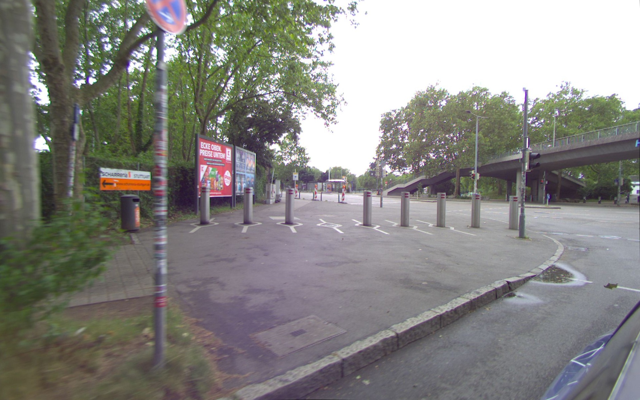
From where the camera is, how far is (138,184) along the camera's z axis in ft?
41.1

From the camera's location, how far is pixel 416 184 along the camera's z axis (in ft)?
184

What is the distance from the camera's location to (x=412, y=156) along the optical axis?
159 ft

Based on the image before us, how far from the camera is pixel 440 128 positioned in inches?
1815

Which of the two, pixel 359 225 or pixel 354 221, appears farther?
pixel 354 221

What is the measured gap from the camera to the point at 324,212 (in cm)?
1712

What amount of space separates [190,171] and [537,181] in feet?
179

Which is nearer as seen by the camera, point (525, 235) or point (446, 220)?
point (525, 235)

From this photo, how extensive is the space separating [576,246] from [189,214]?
45.6ft

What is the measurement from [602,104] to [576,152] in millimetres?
16176

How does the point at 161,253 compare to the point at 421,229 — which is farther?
the point at 421,229

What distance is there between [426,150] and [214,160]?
38.6 meters

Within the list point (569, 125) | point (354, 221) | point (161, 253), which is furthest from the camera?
point (569, 125)

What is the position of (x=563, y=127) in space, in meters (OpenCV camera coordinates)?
(33.23, -8.89, 44.36)

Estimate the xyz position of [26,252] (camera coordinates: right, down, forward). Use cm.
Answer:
(-216, 41, 247)

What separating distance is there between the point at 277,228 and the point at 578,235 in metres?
10.4

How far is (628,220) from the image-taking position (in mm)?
16220

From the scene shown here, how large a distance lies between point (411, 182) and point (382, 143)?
1096 cm

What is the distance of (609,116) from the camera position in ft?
144

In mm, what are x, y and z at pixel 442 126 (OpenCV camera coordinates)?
(17795, -9474, 46628)

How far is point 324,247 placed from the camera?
7617mm

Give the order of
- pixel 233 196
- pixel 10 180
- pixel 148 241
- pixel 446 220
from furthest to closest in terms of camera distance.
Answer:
pixel 233 196 → pixel 446 220 → pixel 148 241 → pixel 10 180

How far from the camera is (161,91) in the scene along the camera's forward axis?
7.65 feet
